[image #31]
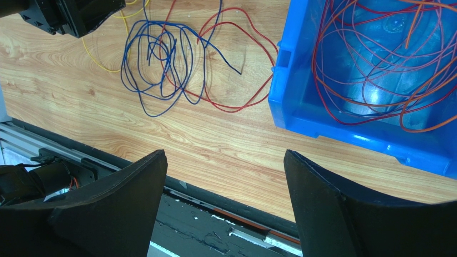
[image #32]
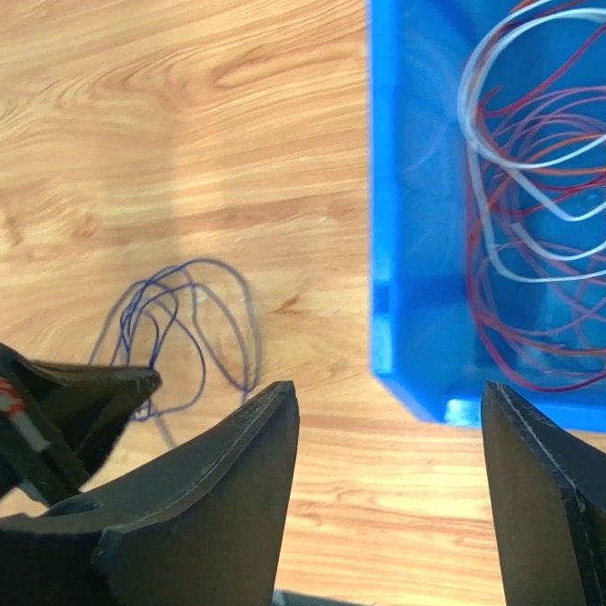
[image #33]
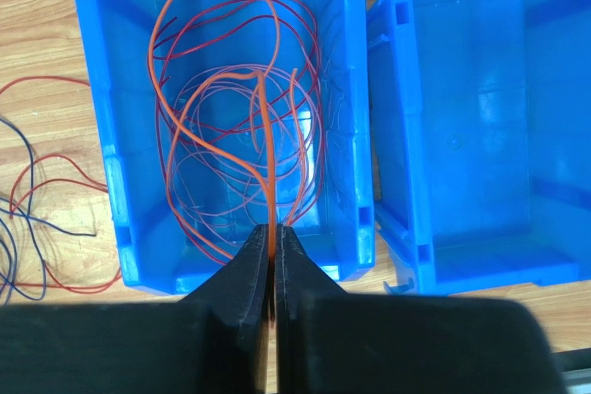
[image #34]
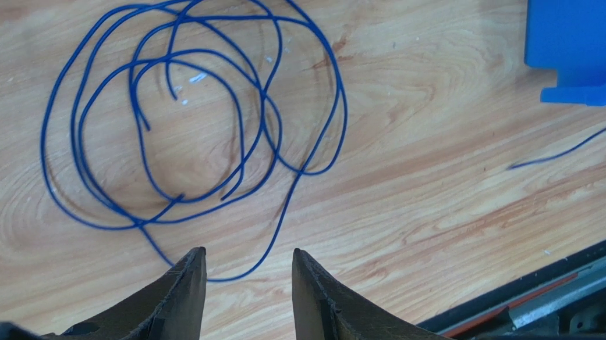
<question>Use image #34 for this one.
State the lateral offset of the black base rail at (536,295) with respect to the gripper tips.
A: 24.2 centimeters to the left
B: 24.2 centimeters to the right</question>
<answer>B</answer>
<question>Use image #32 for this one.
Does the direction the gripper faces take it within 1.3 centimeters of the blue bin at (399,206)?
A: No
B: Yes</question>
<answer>A</answer>
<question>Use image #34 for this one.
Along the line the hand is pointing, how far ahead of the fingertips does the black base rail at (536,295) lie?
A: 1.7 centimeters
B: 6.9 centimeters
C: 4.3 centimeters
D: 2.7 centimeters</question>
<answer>B</answer>
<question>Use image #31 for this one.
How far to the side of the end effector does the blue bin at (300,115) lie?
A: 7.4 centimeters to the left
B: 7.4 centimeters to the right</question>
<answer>B</answer>
